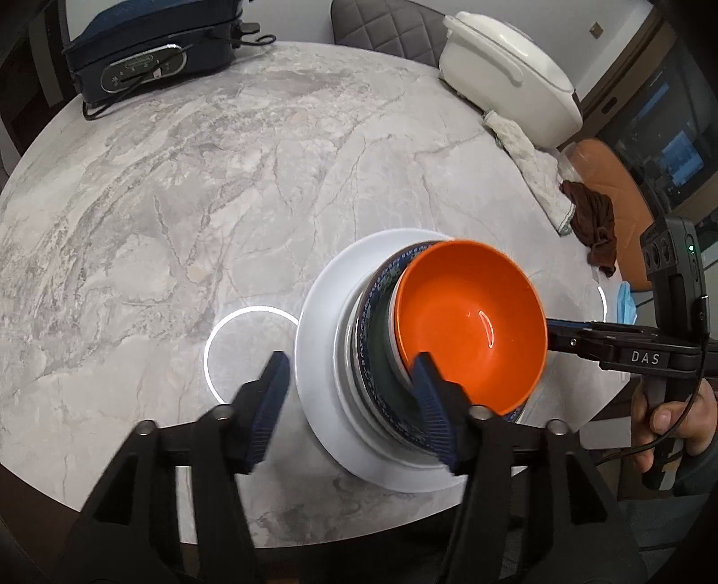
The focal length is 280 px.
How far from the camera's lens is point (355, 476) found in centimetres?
17.8

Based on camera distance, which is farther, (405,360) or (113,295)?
(113,295)

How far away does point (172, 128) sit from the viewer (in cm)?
25.5

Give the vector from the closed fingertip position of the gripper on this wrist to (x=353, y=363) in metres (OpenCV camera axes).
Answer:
(0.002, 0.010, 0.032)

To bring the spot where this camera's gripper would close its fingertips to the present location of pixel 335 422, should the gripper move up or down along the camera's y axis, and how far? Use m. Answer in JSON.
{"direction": "down", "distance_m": 0.055}

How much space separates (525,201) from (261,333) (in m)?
0.414

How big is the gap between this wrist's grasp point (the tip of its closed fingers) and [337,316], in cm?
7.0

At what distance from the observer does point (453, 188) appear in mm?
317

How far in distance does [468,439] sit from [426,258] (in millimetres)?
113

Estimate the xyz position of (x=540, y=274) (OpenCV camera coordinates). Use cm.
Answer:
(25.1, -1.8, 30.5)

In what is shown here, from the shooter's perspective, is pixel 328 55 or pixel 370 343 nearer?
pixel 370 343

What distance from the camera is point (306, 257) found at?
0.234 meters

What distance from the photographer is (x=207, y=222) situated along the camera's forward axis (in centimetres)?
22.3

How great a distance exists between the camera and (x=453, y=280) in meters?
0.187

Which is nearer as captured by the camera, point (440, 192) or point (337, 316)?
point (337, 316)

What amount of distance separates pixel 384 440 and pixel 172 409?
0.158 meters

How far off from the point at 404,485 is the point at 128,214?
13.58 inches

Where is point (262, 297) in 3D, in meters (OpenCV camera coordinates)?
(-0.070, 0.007, 0.213)

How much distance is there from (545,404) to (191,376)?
354 millimetres

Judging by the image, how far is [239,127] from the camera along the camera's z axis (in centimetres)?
27.6

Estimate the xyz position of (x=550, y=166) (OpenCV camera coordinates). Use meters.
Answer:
(0.388, -0.236, 0.396)

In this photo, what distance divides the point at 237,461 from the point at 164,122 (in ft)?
1.295

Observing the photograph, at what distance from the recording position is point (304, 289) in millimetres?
224

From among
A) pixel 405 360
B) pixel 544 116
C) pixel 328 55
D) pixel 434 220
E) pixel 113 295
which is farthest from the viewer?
pixel 328 55

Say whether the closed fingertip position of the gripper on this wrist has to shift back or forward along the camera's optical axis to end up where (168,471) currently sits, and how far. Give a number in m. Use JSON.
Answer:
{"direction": "back", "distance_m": 0.074}

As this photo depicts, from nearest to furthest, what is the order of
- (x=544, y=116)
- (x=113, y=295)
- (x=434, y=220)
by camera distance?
(x=113, y=295)
(x=434, y=220)
(x=544, y=116)

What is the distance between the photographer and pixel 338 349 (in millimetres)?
187
